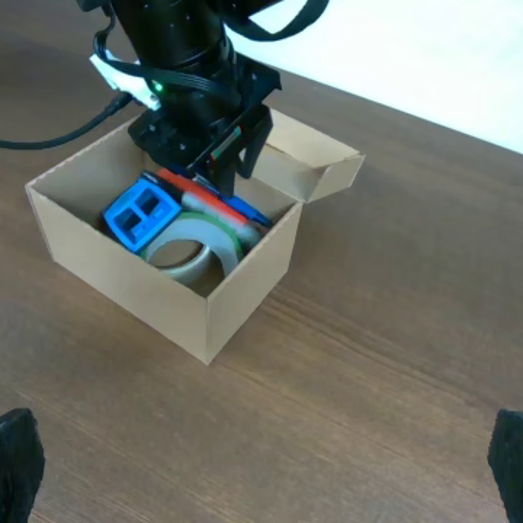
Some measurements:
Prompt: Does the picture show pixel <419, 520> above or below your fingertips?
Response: In the picture, pixel <419, 520> is below the fingertips.

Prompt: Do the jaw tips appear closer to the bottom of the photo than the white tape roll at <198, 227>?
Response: Yep.

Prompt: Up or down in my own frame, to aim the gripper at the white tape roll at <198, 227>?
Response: It's down.

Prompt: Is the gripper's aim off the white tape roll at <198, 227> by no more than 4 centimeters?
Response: nope

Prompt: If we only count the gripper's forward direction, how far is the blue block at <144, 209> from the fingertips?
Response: 31.3 centimeters from the fingertips.

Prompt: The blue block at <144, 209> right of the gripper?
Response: nope

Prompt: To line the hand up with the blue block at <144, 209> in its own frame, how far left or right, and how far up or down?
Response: It's 11.0 centimeters to the left and 5.8 centimeters down in the gripper's frame.

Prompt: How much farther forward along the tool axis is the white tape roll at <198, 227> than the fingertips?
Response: About 32.8 centimeters, forward only.

